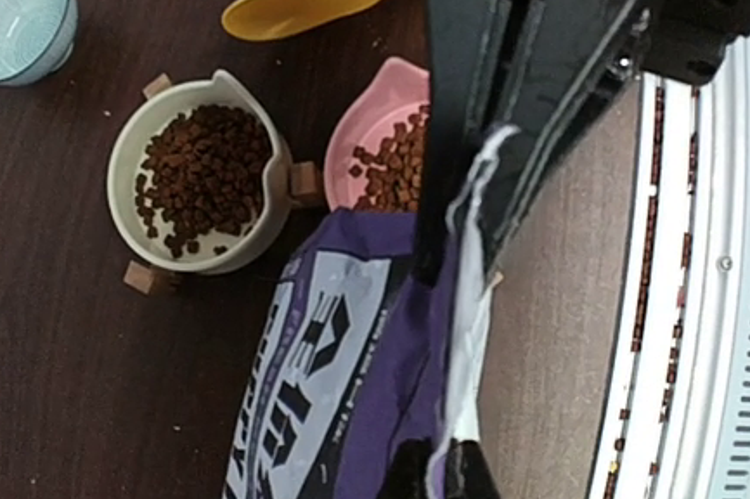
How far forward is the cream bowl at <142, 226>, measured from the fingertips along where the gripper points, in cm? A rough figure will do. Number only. 25
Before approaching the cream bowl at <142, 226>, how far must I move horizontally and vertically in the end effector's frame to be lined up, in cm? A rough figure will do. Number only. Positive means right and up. (-21, -10)
